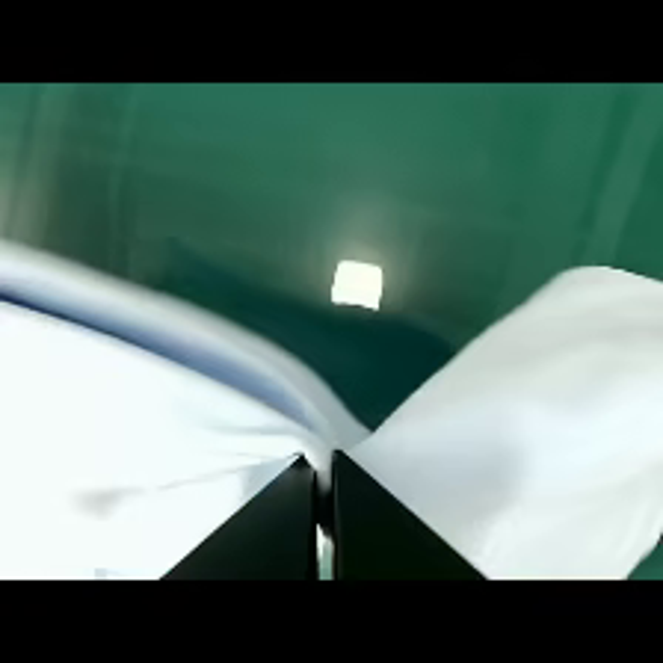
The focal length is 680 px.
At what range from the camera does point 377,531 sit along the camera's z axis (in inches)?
4.82

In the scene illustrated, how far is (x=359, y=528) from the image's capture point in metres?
0.12

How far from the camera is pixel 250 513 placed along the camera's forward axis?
129 millimetres

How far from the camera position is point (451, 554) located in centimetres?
11.3

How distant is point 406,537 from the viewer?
119mm

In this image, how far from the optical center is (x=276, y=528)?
122mm
